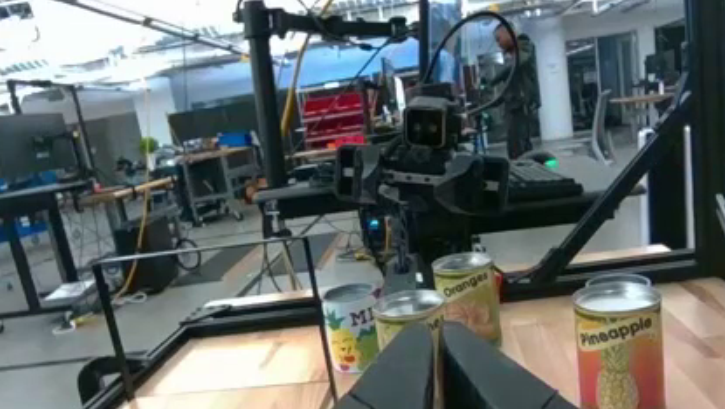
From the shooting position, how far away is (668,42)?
4.701 meters

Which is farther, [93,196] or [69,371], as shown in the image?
[93,196]

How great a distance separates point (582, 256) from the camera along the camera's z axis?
0.841m

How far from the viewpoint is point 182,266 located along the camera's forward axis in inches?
191.36

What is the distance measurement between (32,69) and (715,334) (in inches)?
226.00

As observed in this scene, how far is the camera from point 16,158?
3938 millimetres

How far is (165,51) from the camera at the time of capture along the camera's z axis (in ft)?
17.109

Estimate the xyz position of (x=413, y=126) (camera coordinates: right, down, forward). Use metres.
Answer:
(0.055, -0.083, 0.619)

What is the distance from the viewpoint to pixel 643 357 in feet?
1.370

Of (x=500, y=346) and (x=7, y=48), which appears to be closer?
(x=500, y=346)

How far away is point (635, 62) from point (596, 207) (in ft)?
15.933

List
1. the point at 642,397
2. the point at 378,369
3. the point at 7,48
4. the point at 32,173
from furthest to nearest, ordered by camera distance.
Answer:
the point at 7,48 → the point at 32,173 → the point at 642,397 → the point at 378,369

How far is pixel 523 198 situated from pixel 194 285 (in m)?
3.746

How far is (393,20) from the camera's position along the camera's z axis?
1.372 metres

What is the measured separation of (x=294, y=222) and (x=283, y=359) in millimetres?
662

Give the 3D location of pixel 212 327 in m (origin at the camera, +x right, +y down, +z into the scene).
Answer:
(-0.215, 0.178, 0.808)

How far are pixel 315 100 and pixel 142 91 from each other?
186.4 centimetres

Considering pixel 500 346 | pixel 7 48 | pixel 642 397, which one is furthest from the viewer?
pixel 7 48

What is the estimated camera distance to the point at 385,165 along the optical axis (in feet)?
2.020

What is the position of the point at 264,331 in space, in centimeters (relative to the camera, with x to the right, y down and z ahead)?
(-13.8, 18.0, 79.4)

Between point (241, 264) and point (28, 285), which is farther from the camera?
point (241, 264)

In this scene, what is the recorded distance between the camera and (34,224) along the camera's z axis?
4.696m

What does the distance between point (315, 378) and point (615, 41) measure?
5.117m
